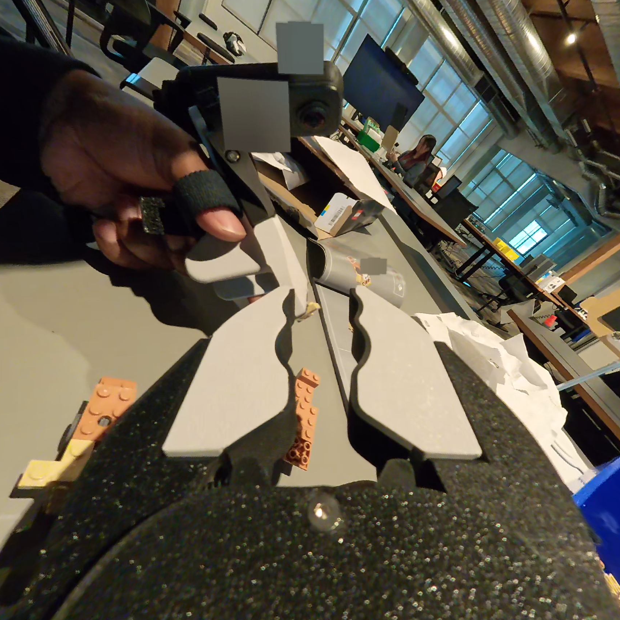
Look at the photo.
**Taking depth into account, what's the distance between the point at [613, 475] and the point at [213, 559]? Measure in cm. Reply in plain English.**
approx 40.9 cm

**Please tell me whether the point at [86, 323] or the point at [59, 377] is farther from the camera. Reply in plain English.**
It's the point at [86, 323].

**Work out whether the point at [211, 389] or the point at [213, 559] is the more distant one. Reply in plain English.**
Looks like the point at [211, 389].

**Hey, which is nearer the camera, the point at [179, 258] or the point at [613, 475]? Reply in plain English.**
The nearer one is the point at [179, 258].

**what depth is the point at [127, 187] at
Measure in cm. Reply in plain English.**
The depth is 18.3 cm.

